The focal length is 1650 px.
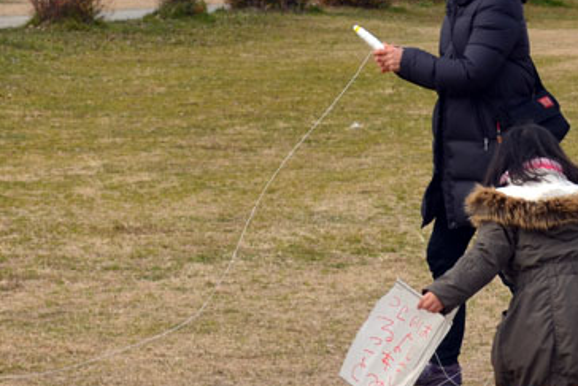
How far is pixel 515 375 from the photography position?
458 cm

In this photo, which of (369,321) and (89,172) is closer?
(369,321)

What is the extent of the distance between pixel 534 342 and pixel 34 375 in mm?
2720

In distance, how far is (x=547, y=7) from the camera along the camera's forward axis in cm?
3231

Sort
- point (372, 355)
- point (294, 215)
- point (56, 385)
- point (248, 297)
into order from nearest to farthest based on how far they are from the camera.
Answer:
point (372, 355) < point (56, 385) < point (248, 297) < point (294, 215)

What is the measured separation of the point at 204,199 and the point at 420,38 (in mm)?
13666

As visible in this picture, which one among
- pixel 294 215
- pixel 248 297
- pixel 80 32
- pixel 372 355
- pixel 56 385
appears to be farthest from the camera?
pixel 80 32

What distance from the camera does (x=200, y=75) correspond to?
18.9 m

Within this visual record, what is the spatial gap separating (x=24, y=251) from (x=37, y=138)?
466 cm

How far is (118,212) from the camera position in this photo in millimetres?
10542

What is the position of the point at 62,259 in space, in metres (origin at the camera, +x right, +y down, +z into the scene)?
(-1.23, 0.36, 9.03)

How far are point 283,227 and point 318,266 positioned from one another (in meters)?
1.15

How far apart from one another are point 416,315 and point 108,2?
2359 centimetres

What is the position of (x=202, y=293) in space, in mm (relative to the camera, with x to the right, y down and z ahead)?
(-428, 495, 8203)

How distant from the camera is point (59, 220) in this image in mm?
10196

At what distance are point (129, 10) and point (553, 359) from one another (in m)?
23.9

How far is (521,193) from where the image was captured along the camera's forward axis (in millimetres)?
4586

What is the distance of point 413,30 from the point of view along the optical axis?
25835mm

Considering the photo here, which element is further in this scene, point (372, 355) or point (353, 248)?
point (353, 248)

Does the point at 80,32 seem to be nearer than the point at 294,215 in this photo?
No

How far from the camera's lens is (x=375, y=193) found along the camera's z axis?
37.0 feet

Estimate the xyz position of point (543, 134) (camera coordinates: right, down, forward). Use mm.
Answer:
(738, -170, 4753)

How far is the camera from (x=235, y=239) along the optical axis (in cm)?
966
